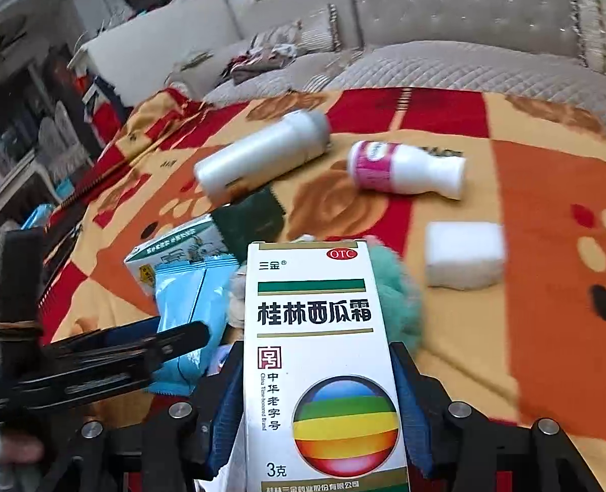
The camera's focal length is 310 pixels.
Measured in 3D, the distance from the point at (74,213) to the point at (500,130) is 33.3 inches.
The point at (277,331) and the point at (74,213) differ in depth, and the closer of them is the point at (277,331).
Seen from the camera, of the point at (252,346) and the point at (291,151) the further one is the point at (291,151).
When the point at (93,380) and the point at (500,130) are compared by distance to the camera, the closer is the point at (93,380).
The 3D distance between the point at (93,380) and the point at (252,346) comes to 4.1 inches.
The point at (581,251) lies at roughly 7.2 inches from the camera.
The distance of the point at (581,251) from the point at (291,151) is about 12.7 inches.
